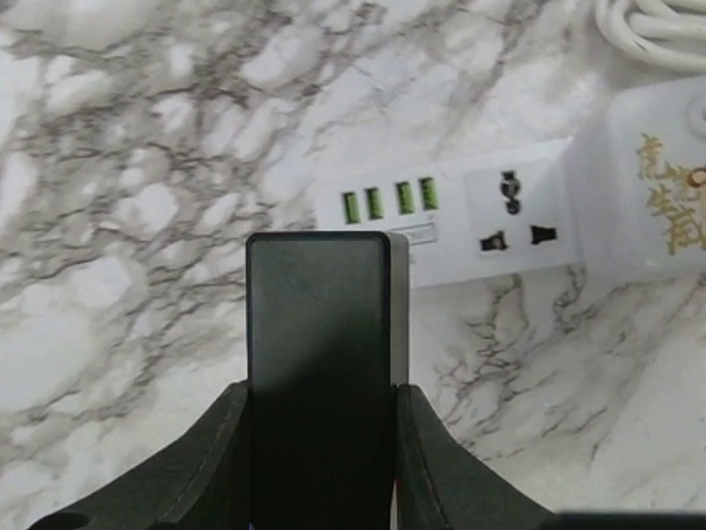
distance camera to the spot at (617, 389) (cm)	28
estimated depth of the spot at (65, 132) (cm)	32
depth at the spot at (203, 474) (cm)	9
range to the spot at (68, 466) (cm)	31
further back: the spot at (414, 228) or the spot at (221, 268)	spot at (221, 268)
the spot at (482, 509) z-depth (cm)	8
